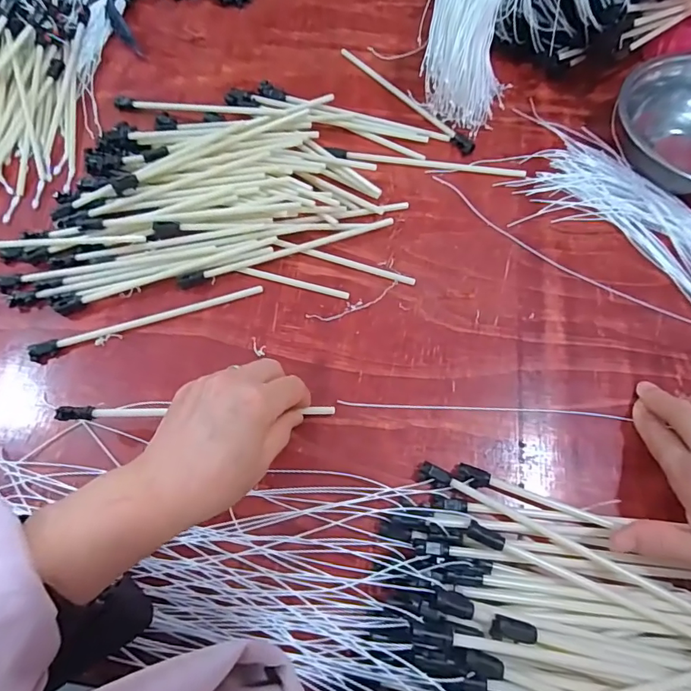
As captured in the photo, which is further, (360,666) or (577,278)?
(577,278)

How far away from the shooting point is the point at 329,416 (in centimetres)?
36.3

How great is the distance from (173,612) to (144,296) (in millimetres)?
254

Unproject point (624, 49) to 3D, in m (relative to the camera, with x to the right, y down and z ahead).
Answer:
(0.275, -0.292, 0.447)

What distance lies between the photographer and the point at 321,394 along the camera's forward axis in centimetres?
36.9

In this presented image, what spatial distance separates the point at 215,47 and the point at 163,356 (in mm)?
389

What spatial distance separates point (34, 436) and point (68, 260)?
15.7 centimetres

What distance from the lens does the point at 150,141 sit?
44.9 cm

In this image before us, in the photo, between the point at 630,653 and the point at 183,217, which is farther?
the point at 183,217

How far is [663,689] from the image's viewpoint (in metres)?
0.26

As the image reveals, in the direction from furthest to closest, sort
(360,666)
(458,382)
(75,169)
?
(75,169) → (458,382) → (360,666)

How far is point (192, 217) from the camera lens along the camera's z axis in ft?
1.36

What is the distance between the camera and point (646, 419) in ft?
1.12

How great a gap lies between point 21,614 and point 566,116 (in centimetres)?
59.4

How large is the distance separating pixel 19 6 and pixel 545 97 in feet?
1.89

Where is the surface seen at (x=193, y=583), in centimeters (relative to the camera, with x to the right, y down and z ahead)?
(-10.5, 16.4, 31.8)

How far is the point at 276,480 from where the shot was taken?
0.35 meters

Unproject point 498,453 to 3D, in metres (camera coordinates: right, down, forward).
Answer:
(0.117, 0.082, 0.349)

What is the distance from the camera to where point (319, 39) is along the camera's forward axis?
537mm

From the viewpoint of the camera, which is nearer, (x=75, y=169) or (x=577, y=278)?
(x=577, y=278)

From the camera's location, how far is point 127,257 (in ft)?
1.37

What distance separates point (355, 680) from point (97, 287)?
0.36 metres

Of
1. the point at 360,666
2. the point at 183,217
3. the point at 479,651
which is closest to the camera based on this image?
the point at 479,651
